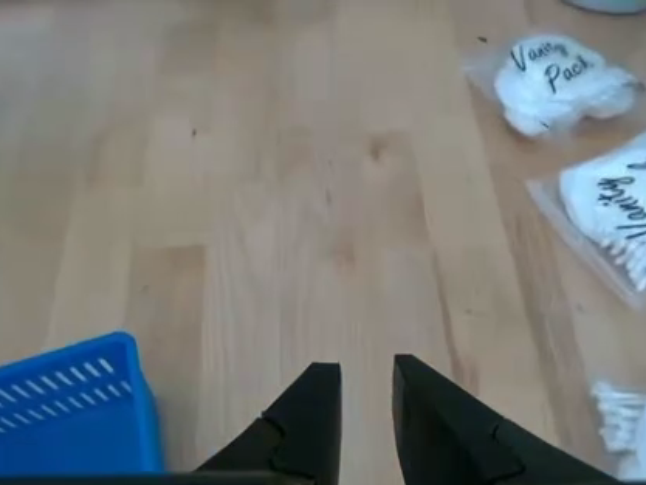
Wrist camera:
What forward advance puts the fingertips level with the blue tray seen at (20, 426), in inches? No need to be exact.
About 5 in, forward only.
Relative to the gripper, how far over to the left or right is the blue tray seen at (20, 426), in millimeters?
My estimate is 169 mm to the left.
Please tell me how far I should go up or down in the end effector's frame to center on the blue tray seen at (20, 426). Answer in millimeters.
The gripper should go 107 mm down.
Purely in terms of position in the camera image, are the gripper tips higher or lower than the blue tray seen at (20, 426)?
In the camera image, the gripper tips appear higher than the blue tray seen at (20, 426).
